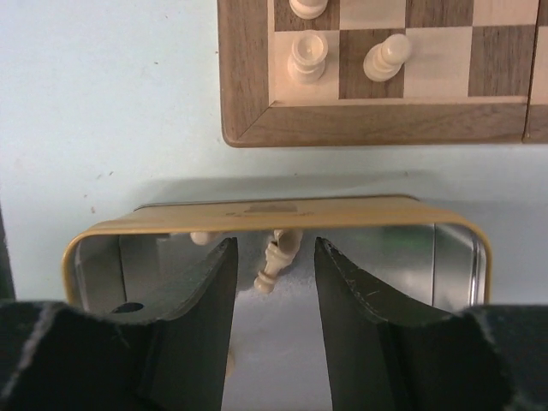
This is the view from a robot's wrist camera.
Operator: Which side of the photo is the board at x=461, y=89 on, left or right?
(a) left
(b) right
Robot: b
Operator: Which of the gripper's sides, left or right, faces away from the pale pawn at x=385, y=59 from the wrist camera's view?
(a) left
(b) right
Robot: a
